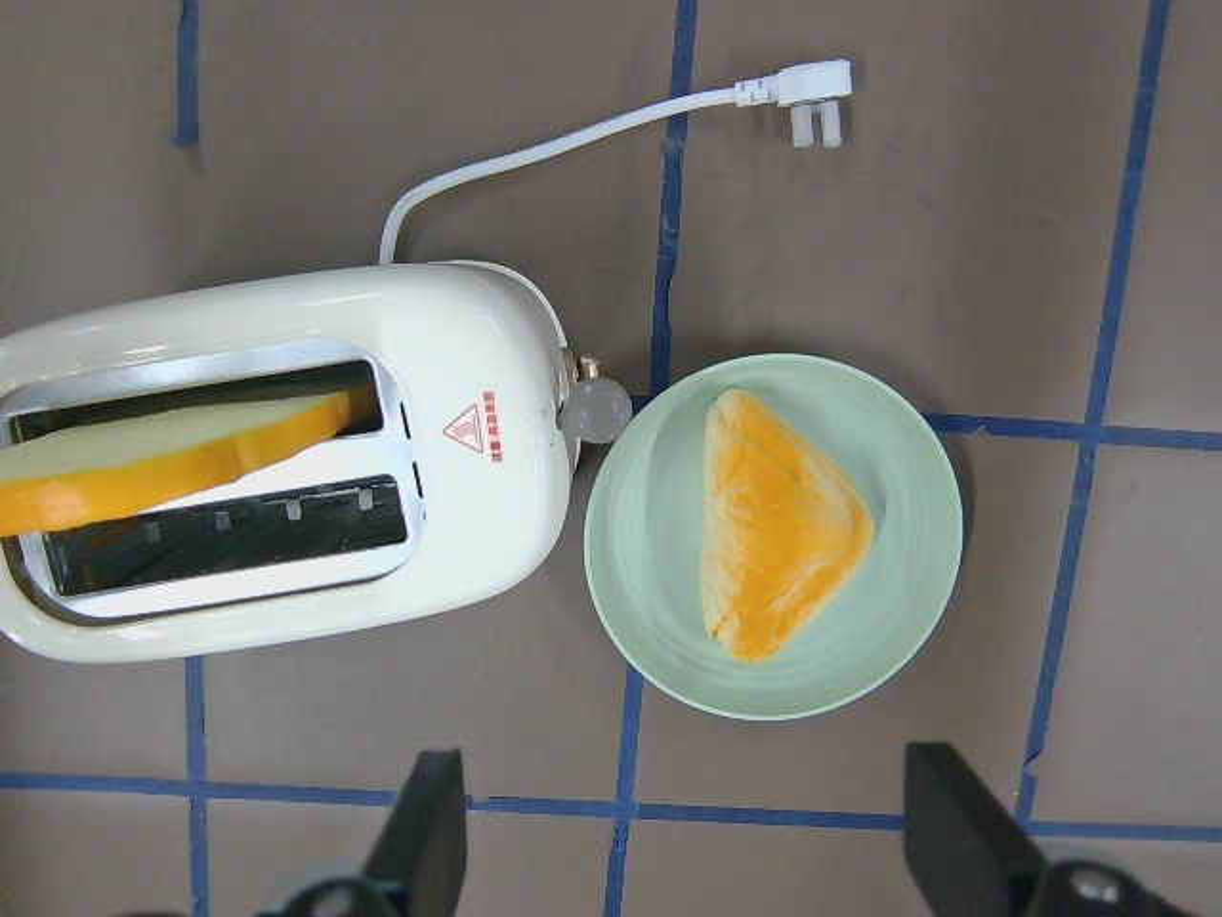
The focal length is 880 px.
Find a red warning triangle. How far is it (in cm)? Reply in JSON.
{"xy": [464, 430], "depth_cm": 30.9}
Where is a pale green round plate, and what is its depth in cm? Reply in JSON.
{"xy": [646, 505], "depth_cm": 47.5}
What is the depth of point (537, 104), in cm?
43.9
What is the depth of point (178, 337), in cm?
29.7
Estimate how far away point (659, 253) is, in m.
0.46
